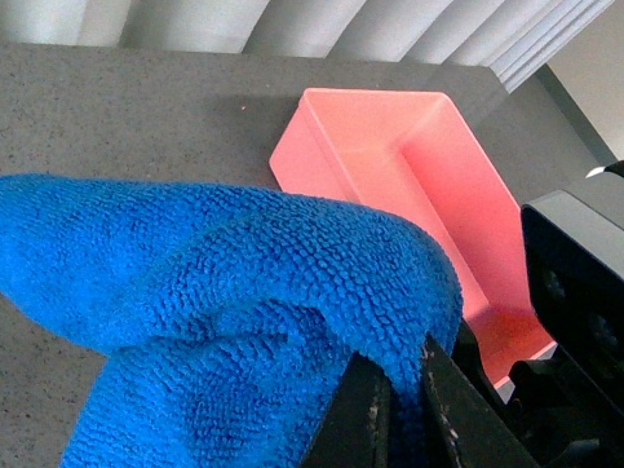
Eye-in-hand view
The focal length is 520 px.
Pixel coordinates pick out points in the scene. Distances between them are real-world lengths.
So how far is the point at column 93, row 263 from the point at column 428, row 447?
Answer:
Around 10.0 centimeters.
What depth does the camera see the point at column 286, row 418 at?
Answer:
9.7 centimeters from the camera.
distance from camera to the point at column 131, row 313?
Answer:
I'd say 11.9 centimeters.
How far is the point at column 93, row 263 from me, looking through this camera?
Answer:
Close to 13.8 centimeters.
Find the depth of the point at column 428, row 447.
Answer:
7.8 centimeters.
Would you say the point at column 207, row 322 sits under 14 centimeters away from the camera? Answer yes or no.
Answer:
yes
